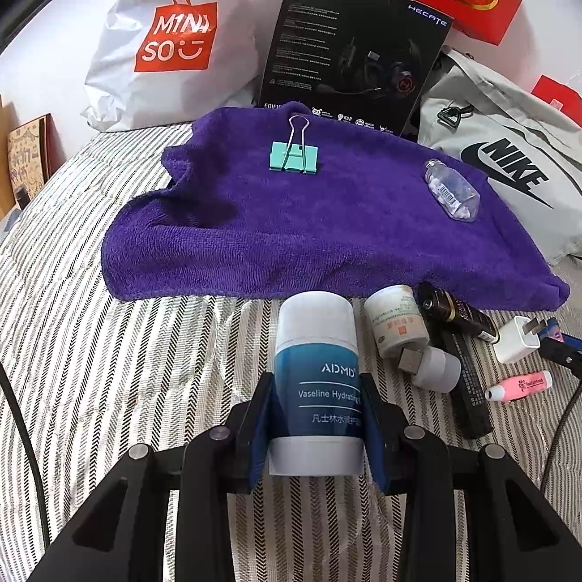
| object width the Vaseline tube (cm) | 3.2 |
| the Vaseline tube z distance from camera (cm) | 9.2 |
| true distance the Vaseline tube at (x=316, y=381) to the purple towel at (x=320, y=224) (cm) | 13.0 |
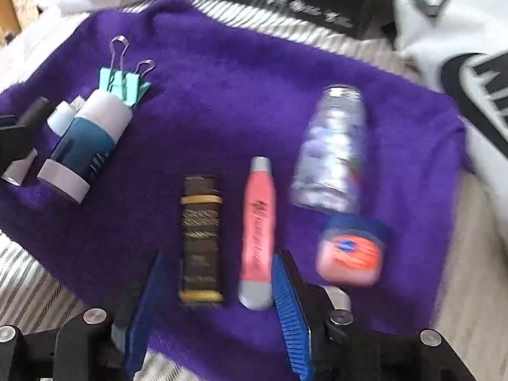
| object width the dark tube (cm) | 2.2 |
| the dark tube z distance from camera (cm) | 16.8 |
